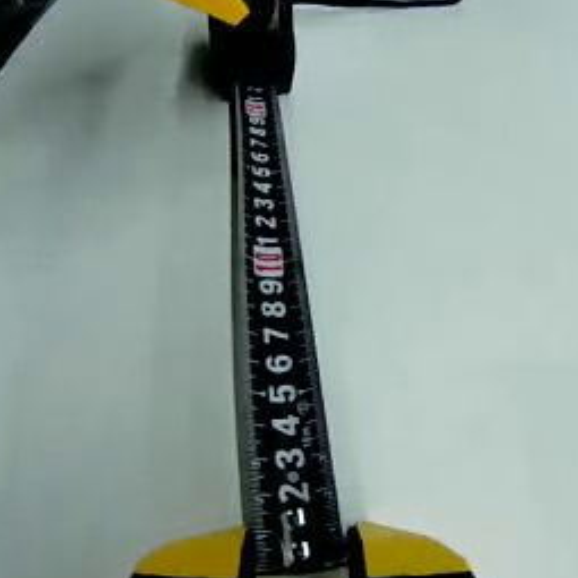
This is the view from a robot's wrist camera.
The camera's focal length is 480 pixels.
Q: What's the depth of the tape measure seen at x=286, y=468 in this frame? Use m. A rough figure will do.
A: 0.12 m
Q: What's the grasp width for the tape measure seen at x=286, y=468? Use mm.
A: 23 mm
